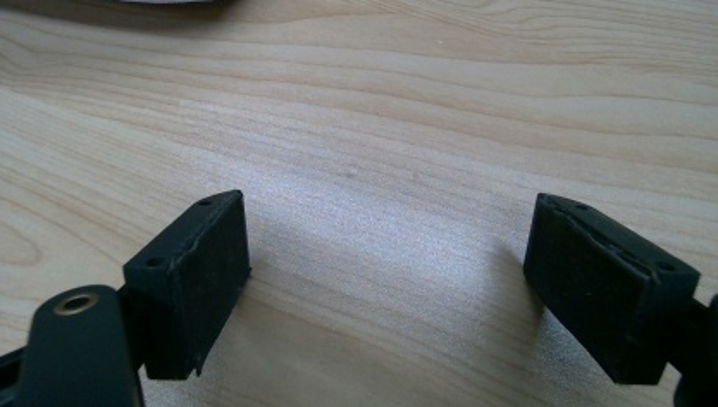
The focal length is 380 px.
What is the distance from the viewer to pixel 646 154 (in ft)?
0.397

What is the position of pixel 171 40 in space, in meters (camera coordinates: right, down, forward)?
(-0.073, -0.063, 0.143)

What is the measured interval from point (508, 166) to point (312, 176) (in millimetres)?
62

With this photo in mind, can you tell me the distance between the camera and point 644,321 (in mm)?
61

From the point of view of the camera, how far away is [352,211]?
0.111 m

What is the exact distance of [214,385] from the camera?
8.9 centimetres

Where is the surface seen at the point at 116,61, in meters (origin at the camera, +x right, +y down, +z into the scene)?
(-0.091, -0.053, 0.138)

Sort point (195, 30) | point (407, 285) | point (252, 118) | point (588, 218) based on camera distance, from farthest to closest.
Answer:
point (195, 30) → point (252, 118) → point (407, 285) → point (588, 218)

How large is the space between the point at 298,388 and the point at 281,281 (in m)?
0.027

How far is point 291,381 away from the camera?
0.293ft

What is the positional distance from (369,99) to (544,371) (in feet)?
0.315

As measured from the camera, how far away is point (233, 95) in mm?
130

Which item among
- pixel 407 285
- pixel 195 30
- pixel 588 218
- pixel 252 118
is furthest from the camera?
pixel 195 30

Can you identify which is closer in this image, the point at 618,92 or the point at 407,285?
the point at 407,285

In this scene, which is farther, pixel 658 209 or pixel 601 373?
pixel 658 209

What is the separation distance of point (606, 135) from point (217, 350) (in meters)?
0.135

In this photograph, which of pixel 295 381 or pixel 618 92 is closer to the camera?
pixel 295 381

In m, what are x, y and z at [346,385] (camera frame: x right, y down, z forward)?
(-0.003, 0.043, 0.089)

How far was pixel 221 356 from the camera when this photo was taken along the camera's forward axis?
3.61 inches

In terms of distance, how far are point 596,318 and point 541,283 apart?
1.9 cm

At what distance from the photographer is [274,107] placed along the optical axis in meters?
0.128

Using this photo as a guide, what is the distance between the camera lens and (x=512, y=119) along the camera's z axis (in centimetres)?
12.7
